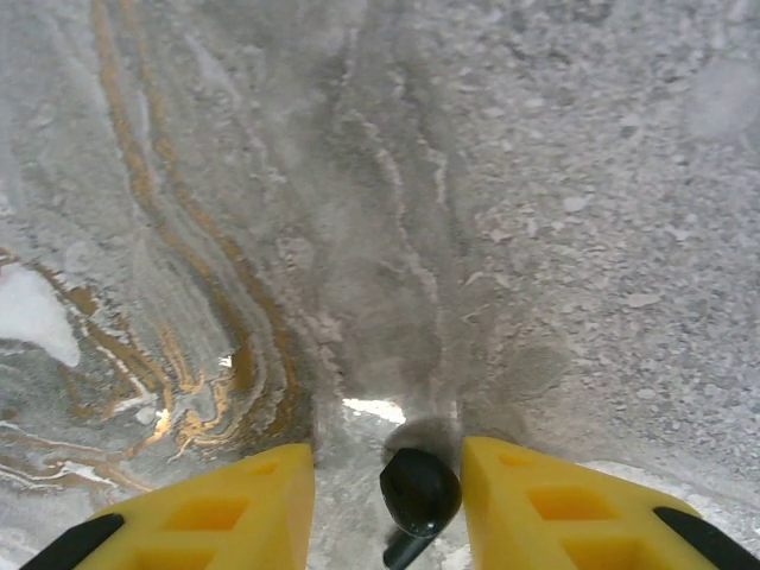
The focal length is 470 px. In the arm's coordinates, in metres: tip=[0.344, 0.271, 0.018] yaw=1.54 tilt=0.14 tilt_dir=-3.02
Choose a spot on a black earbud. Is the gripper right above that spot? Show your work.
Black earbud: at (419, 489)
Going straight down, the gripper lands at: (386, 460)
Offset right in the image ≈ 0.006 m
Offset up in the image ≈ -0.004 m
Image right, in the arm's axes = (cos(yaw), sin(yaw)) = (cos(1.54), sin(1.54)) = (0.031, 1.000)
Image up, in the arm's axes = (-sin(yaw), cos(yaw)) = (-1.000, 0.031)
Move = offset right * image right + offset up * image up = 0.006 * (0.031, 1.000) + (-0.004) * (-1.000, 0.031) = (0.004, 0.006) m
Target = tip + move = (0.344, 0.271) + (0.004, 0.006) = (0.348, 0.277) m
Length of the move = sqrt(0.004^2 + 0.006^2) = 0.007 m
Lined up (within 0.02 m)? 0.007 < 0.02, so yes
